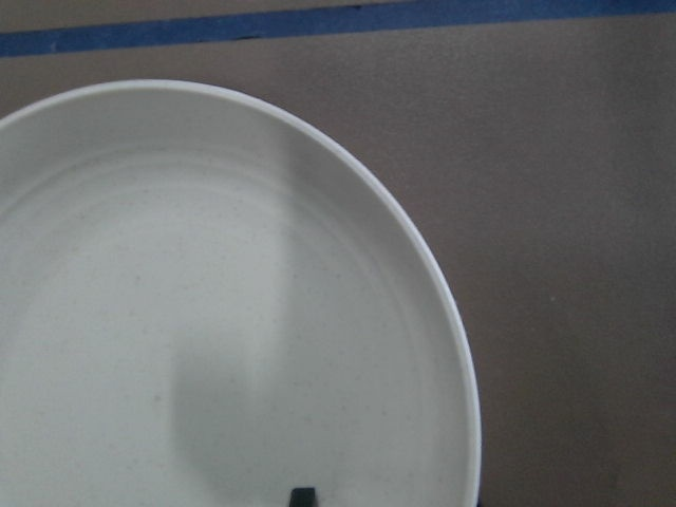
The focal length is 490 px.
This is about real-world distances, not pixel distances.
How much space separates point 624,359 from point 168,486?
0.152 m

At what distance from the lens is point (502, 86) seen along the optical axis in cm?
16.3

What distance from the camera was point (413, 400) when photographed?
14.9cm

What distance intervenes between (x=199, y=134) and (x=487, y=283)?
0.106m

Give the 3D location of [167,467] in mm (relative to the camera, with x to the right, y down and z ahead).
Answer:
(-58, 72, 163)

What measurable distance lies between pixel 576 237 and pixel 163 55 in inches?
6.19

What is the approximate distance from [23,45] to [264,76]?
0.097 meters

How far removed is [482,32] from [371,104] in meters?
0.044

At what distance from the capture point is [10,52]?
0.187 m

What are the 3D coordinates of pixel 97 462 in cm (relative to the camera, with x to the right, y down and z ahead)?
(-8.3, 7.2, 16.8)

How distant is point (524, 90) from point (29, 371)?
198mm

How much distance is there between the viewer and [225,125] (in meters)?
0.156

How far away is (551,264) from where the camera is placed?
0.156 metres

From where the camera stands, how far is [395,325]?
0.152 meters

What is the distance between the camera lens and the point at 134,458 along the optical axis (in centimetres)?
16.5

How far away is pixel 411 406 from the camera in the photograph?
14.9 cm

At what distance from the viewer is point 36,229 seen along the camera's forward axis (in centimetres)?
17.3

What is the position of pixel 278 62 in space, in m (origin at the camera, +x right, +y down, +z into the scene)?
(-0.022, -0.067, 0.173)
